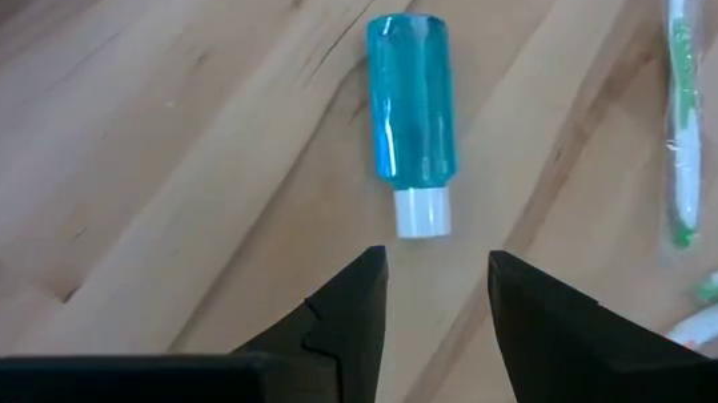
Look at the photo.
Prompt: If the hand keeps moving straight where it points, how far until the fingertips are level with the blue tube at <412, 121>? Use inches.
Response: 3.0 in

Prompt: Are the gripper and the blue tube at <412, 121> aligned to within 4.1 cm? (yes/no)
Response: yes

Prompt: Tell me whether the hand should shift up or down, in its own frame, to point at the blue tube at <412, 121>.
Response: up

